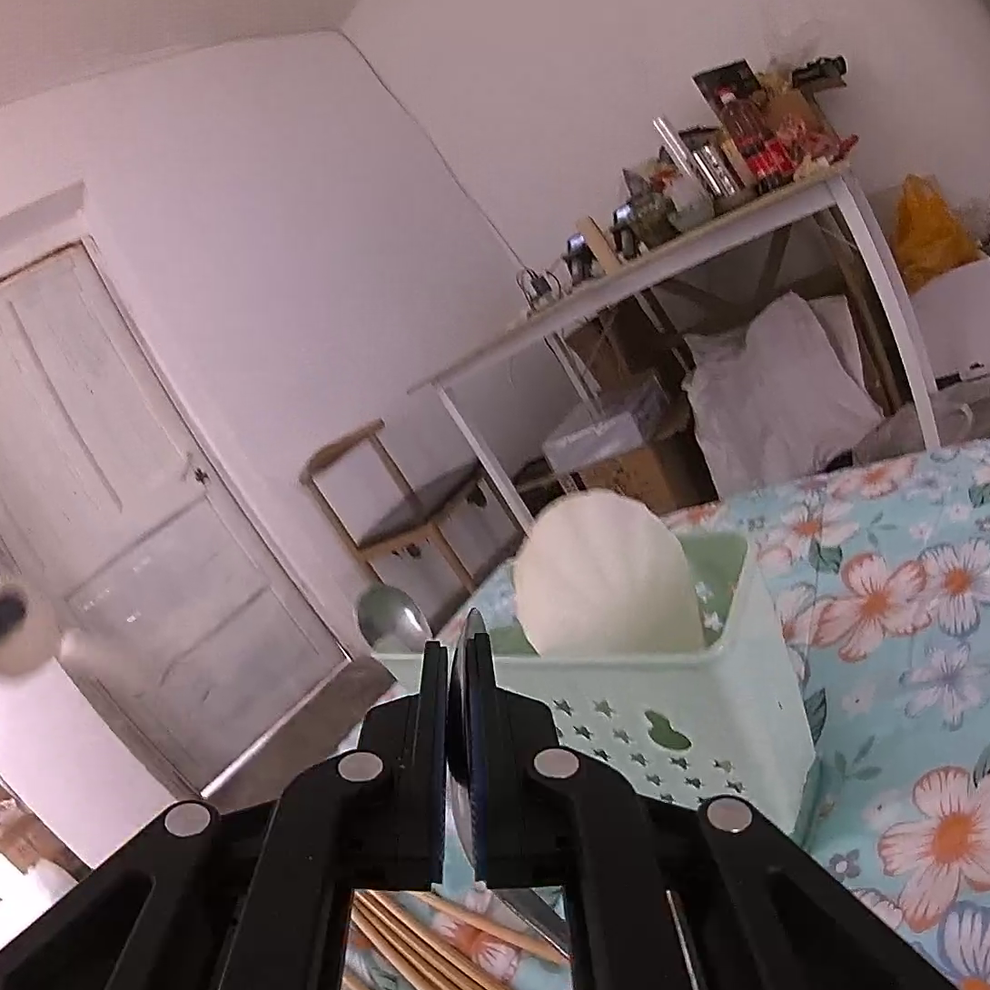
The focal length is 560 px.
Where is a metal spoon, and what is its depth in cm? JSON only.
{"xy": [390, 616], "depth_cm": 28.2}
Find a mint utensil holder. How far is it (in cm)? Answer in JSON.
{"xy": [712, 722], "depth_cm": 14.9}
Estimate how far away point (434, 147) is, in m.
2.355
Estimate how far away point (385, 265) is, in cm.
209.4
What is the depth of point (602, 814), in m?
0.065
